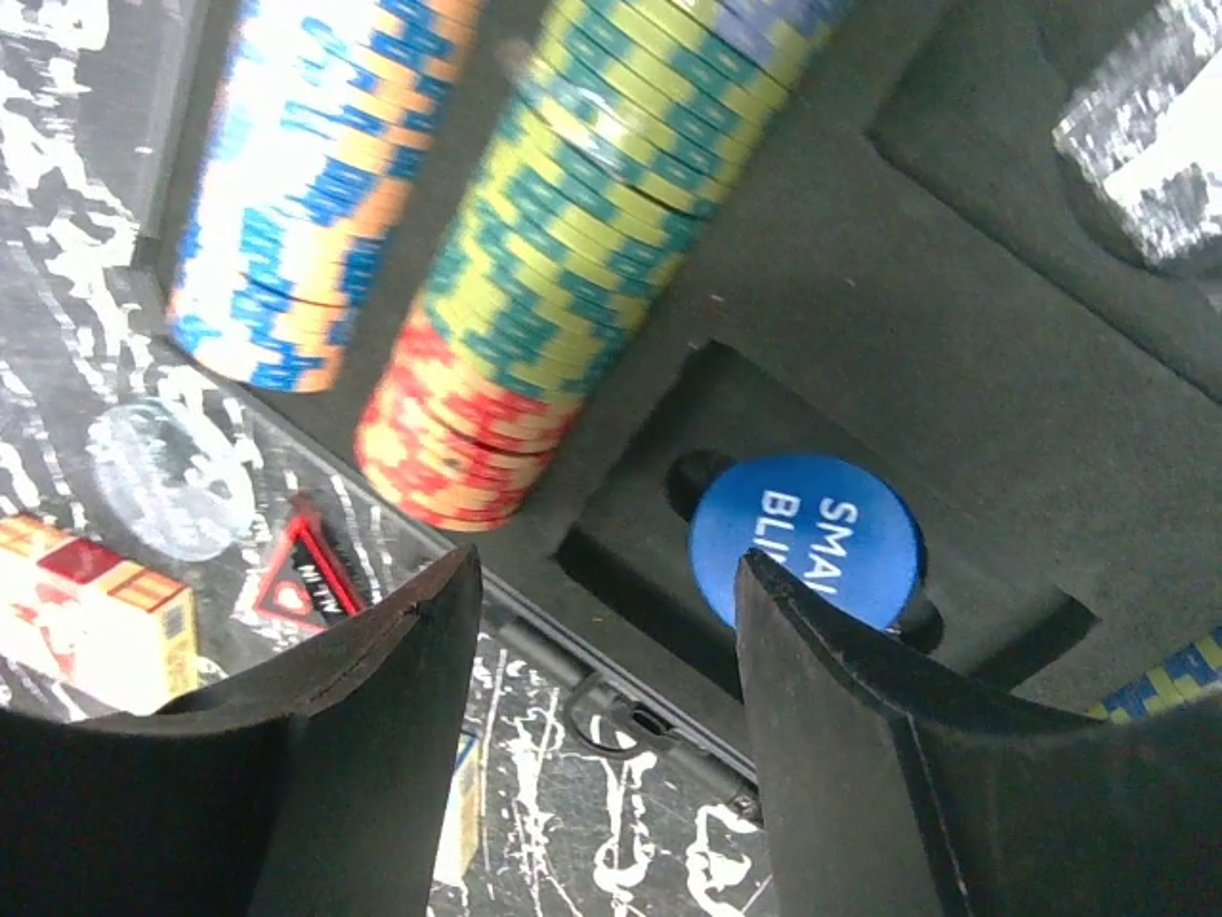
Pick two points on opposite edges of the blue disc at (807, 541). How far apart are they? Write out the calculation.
Physical size ≈ 4.9 cm
Edge pixels: (690, 538), (919, 544)
Size in pixels = √((919 - 690)² + (544 - 538)²) = 229 px
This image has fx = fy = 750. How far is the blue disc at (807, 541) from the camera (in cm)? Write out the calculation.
Depth = focal length · physical size / size in pixels = 750 · 4.9 / 229 = 16.0 cm
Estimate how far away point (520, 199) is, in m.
0.12
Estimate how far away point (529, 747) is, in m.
0.28
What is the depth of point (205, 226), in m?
0.14
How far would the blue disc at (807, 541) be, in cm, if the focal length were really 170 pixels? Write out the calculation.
Depth = focal length · physical size / size in pixels = 170 · 4.9 / 229 = 3.6 cm
